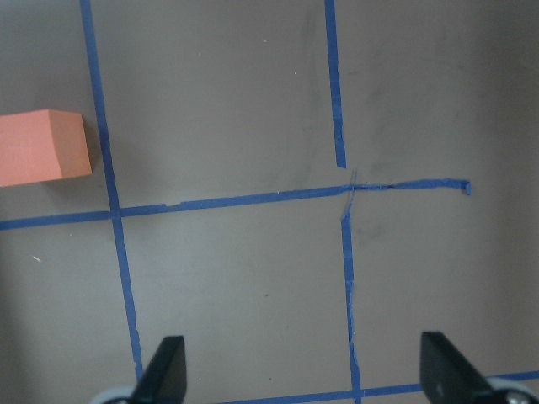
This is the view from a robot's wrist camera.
How far apart are the jaw tips and the orange block?
A. 191.2 centimetres
B. 30.4 centimetres
C. 56.1 centimetres
D. 103.6 centimetres
B
